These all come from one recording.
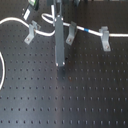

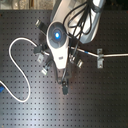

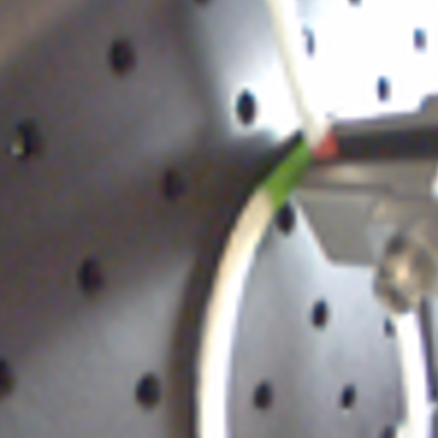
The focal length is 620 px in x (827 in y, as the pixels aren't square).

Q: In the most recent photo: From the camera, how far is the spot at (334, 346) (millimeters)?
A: ~172 millimetres
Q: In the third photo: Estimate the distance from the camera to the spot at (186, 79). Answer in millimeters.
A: ~136 millimetres
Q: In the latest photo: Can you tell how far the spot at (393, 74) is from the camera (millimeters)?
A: ~182 millimetres
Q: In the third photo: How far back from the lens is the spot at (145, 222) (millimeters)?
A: ~132 millimetres
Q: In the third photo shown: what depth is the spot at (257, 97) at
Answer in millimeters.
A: ~149 millimetres
